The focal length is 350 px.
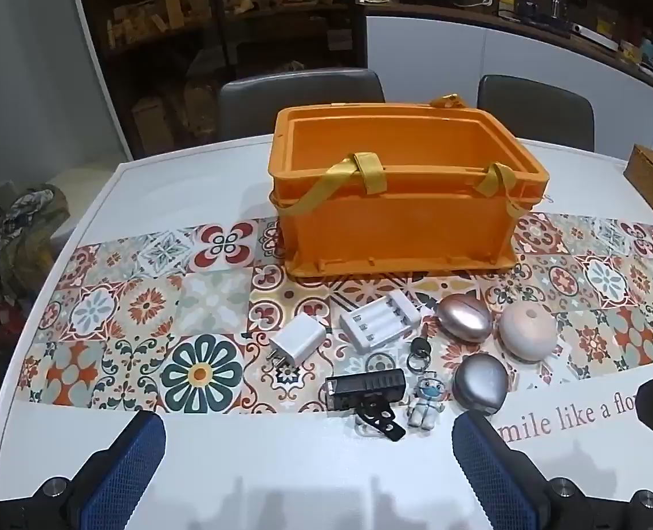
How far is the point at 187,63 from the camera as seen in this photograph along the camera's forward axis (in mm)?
1468

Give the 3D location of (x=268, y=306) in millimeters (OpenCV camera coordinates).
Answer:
(-66, 47, 395)

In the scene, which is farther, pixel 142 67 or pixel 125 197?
pixel 142 67

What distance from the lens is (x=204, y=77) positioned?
1160 millimetres

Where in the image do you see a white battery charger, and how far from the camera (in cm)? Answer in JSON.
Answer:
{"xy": [380, 320], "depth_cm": 36.7}

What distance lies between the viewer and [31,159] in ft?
4.226

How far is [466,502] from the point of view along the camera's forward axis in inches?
9.30

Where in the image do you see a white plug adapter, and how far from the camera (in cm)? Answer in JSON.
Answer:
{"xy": [297, 339], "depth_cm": 33.5}

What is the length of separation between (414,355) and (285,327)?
0.134 m

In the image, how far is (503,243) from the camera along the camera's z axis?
37.9 cm

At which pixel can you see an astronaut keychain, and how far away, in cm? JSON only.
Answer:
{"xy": [426, 406], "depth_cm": 28.5}

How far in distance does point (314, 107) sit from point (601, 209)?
568 millimetres

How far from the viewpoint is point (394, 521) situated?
231 mm

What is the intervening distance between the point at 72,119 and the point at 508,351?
6.007 feet

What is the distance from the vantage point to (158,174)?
25.51 inches

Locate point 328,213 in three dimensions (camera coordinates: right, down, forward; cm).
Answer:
(0.2, -5.2, 35.4)

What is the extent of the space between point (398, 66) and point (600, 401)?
40.43 inches

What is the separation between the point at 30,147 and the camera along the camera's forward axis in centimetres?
123.9

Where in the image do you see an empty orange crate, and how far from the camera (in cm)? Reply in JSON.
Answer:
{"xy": [405, 223], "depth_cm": 37.0}

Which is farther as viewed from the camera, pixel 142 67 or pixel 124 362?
pixel 142 67

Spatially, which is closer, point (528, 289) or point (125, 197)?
point (528, 289)

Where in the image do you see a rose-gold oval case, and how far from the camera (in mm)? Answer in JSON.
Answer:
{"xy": [465, 317], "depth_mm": 339}

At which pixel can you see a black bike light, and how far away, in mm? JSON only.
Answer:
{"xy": [366, 387], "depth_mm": 291}
